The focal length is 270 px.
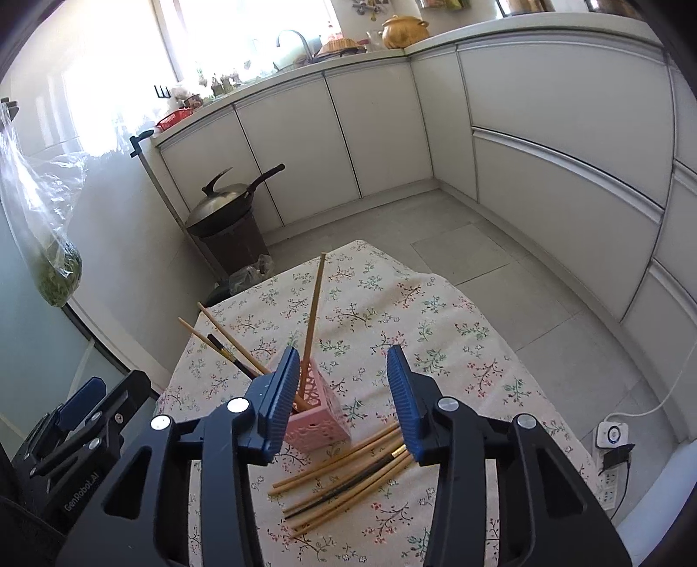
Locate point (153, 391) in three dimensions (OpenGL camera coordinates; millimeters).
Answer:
(-418, -226, -448)

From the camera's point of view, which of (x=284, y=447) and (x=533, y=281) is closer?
(x=284, y=447)

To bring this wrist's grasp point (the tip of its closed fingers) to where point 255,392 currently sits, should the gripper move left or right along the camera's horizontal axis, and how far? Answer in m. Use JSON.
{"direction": "left", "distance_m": 0.034}

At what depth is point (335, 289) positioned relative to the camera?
0.516 meters

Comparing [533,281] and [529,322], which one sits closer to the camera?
[529,322]

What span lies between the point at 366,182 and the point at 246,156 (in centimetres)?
57.8

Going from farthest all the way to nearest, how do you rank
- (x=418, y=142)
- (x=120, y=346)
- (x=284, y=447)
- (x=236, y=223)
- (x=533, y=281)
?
(x=418, y=142), (x=236, y=223), (x=533, y=281), (x=120, y=346), (x=284, y=447)

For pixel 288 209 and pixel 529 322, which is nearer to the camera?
pixel 529 322

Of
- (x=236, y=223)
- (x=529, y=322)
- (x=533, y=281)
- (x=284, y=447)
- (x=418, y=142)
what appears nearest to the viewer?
(x=284, y=447)

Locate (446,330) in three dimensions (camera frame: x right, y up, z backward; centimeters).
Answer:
(15.3, -6.2, -37.7)

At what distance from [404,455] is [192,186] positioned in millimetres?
1266

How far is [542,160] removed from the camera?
51.7 centimetres

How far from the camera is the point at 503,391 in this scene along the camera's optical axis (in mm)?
281

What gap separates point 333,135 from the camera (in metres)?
1.049

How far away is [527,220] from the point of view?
0.701 m

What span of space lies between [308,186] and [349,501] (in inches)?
47.13

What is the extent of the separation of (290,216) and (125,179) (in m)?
0.791

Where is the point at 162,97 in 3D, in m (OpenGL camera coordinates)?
(-1.006, 1.057, -0.940)

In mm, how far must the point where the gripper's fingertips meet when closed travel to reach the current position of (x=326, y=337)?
312

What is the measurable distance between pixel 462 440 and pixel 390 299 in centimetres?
40.1

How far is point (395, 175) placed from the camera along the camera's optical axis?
122.9 cm

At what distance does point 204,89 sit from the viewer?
3.795ft

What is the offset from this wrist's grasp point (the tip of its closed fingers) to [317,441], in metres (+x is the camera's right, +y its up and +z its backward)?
(-0.033, -0.149, -0.159)

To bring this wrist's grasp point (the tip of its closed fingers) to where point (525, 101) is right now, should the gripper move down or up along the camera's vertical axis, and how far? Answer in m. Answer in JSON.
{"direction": "up", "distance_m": 0.534}

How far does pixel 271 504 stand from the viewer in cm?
24.8

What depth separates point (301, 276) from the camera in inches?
22.54

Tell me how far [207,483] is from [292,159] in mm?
1219
